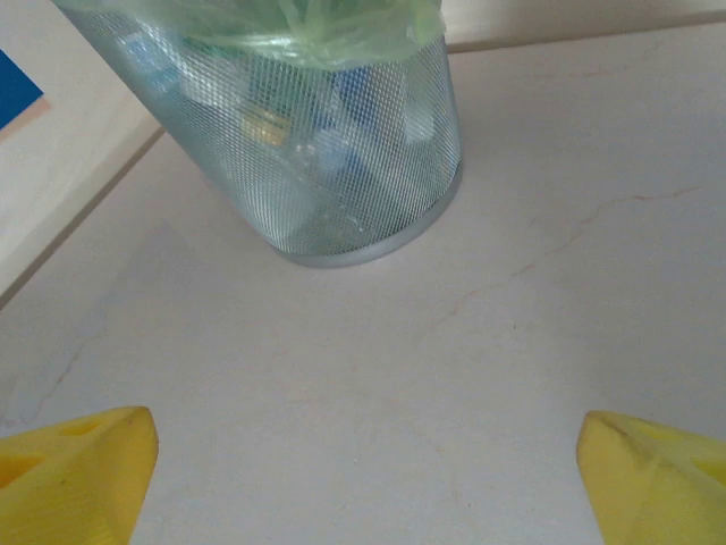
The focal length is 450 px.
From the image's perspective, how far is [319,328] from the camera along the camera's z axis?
1.165 ft

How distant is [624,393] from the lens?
0.25 m

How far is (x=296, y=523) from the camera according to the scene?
0.27 metres

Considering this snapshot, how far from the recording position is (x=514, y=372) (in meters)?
0.28

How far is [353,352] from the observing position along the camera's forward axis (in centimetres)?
33.0

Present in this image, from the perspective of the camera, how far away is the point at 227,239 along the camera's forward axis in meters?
0.47

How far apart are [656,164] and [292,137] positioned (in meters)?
0.28

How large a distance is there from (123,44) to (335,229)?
18.1 centimetres

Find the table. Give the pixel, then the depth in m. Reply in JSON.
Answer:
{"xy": [533, 329], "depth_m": 0.292}

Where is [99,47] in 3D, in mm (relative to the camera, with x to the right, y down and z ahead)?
(-154, -133, 260)

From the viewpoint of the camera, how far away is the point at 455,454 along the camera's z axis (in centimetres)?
26.2

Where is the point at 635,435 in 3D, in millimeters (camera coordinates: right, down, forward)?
(49, 29, 78)

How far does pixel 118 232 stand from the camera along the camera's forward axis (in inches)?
22.18

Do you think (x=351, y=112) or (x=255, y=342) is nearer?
(x=351, y=112)

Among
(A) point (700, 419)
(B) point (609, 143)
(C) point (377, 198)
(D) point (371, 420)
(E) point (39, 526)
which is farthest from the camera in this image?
(B) point (609, 143)

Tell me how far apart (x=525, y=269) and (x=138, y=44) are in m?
0.28

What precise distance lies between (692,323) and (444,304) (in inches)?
5.92

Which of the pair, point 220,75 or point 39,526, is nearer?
point 39,526
